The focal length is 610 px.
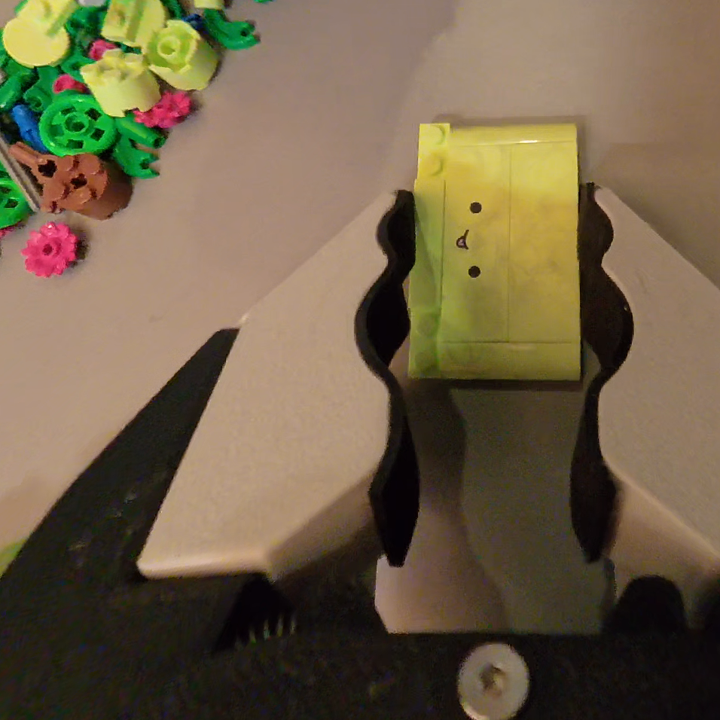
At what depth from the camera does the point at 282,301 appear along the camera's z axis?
0.106m

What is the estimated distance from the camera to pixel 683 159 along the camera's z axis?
13.2 centimetres

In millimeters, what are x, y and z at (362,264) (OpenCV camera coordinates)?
(1, -18, 110)

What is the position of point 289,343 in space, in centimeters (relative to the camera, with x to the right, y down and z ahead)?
(-0.9, -0.3, 9.7)

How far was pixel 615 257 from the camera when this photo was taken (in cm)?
10.1

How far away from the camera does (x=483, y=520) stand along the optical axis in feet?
0.473

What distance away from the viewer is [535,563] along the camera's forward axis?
13.9 cm

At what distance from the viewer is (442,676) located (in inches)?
2.16

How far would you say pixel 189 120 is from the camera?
0.180 m

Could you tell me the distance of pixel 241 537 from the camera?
73 mm

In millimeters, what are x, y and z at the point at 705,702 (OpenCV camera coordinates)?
(28, 28, 48)

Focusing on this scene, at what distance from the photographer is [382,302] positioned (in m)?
0.104
